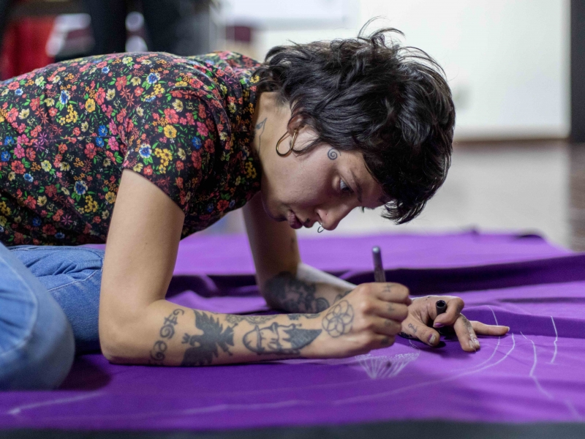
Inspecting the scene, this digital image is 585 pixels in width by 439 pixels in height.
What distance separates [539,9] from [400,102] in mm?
6078

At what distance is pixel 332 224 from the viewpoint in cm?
103

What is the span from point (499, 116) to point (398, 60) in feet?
19.4

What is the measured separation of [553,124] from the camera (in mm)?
6500

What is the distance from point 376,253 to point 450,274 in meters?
0.64

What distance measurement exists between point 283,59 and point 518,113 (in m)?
5.99

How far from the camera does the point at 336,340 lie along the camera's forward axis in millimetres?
855

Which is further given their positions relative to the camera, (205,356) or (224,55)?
(224,55)

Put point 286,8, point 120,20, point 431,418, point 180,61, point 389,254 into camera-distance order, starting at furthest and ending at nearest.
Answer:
point 286,8 > point 120,20 > point 389,254 > point 180,61 > point 431,418

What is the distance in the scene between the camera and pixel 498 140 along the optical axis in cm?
661

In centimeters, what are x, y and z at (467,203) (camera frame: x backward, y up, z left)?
(-333, 9, -97)

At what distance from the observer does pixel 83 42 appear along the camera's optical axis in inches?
137

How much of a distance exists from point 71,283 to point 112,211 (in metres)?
0.15

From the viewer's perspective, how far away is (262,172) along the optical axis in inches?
42.5

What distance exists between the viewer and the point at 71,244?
1236mm

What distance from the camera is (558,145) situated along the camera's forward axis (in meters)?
6.22

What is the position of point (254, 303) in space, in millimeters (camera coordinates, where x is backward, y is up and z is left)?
(-1479, -206, 93)

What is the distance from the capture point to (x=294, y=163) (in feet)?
3.32

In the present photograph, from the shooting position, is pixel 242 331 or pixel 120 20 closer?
pixel 242 331

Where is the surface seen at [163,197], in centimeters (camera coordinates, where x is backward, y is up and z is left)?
(-87, 3, 19)

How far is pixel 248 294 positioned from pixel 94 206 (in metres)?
0.59

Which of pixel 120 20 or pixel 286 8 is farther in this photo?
pixel 286 8

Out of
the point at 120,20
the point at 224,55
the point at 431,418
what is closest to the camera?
the point at 431,418
